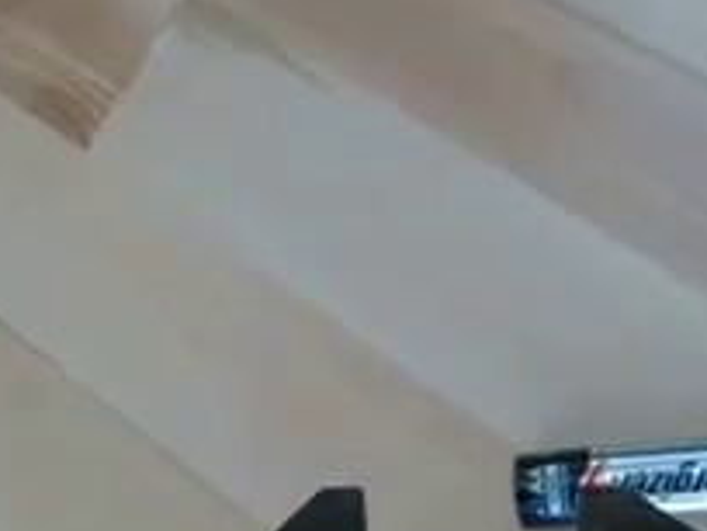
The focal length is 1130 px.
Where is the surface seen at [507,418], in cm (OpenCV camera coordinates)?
(3.0, 3.0, 21.8)

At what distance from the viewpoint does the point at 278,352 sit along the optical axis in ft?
0.776

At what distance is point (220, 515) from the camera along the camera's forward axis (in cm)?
23.4

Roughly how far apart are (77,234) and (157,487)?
6.1cm

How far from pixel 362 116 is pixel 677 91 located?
64 mm

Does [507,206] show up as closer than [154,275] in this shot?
Yes

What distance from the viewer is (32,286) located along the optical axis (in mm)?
259

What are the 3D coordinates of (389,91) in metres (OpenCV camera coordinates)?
(0.008, -0.036, 0.239)

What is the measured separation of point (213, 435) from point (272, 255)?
0.131 feet

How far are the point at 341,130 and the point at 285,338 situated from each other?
0.148ft

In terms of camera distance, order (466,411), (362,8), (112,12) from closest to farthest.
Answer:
(466,411) → (362,8) → (112,12)

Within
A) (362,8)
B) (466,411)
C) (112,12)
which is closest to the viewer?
(466,411)

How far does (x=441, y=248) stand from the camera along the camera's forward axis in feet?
0.751

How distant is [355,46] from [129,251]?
66 millimetres

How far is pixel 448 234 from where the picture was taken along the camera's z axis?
229 millimetres

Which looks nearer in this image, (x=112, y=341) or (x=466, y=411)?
(x=466, y=411)

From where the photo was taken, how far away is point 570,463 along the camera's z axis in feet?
0.667

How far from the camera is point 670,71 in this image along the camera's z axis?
0.723 ft

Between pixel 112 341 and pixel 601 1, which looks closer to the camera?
pixel 601 1

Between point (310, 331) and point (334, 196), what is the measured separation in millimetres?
29

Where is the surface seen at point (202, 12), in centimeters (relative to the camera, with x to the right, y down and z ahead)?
(-3.3, -5.6, 25.7)

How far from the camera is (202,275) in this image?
0.245 m

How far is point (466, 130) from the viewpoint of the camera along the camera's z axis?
23.2 centimetres
